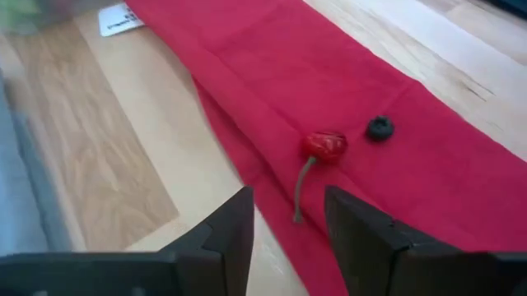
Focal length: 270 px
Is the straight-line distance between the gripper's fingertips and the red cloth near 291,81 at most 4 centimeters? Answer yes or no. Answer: No.
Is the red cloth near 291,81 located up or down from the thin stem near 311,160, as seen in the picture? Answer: up
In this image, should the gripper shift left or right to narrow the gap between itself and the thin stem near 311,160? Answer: right
